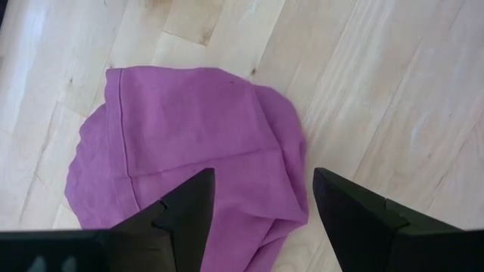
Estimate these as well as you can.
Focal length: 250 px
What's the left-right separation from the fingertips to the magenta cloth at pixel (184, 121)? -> 5.1cm left
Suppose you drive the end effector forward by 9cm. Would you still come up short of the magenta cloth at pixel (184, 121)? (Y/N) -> N
